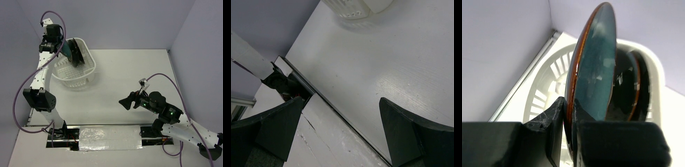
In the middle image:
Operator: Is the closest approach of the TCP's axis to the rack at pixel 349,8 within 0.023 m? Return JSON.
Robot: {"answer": false}
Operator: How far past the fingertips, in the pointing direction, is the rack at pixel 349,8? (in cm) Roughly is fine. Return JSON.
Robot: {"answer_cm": 38}
